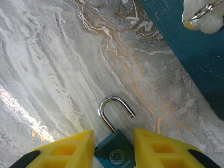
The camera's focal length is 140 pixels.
wrist-cam TCP alignment to the padlock @ column 117, row 154 - 0 cm right; 1 cm down
